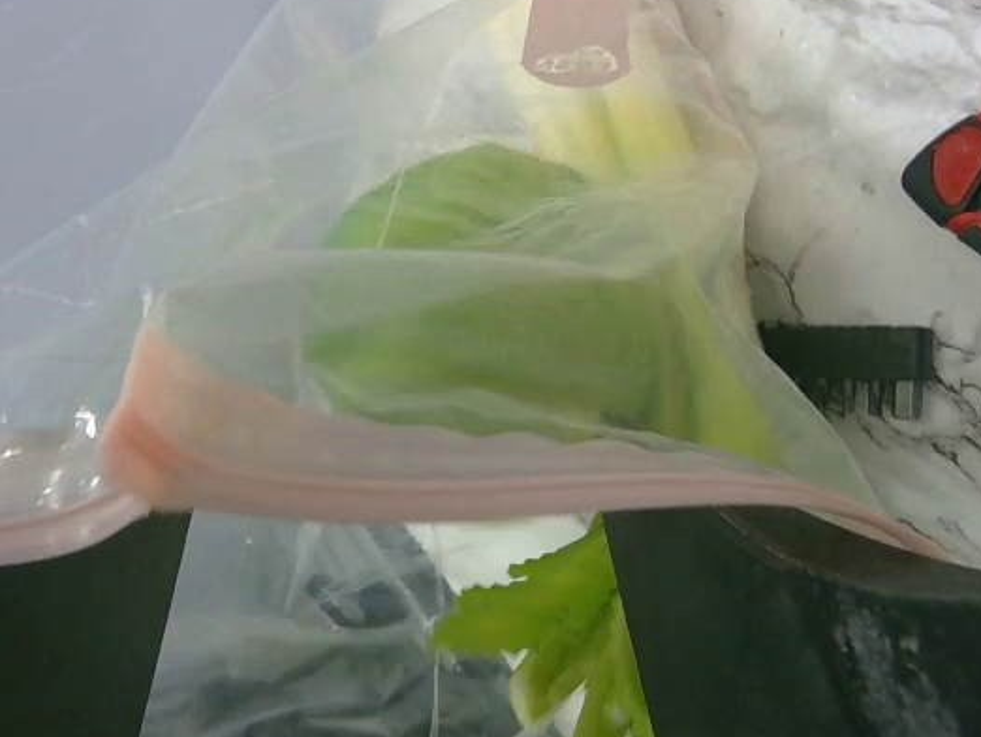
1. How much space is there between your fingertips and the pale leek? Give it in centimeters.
13.2 centimetres in a straight line.
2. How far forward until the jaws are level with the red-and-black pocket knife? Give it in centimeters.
5.2 centimetres from the fingertips.
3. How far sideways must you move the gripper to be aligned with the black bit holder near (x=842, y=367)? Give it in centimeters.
For the black bit holder: 12.1 centimetres to the right.
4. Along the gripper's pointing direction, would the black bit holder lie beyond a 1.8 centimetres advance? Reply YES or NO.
YES
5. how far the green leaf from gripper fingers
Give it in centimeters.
Estimated at 8.4 centimetres.
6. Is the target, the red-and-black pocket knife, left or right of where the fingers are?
Pretty sure it's right.
